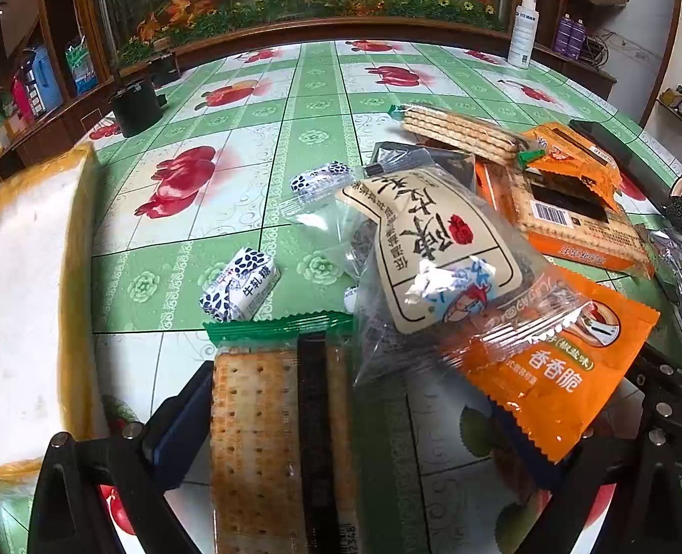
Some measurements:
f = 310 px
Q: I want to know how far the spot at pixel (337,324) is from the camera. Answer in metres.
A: ~0.112 m
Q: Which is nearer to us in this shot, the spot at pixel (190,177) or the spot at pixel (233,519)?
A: the spot at pixel (233,519)
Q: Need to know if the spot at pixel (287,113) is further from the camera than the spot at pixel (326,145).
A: yep
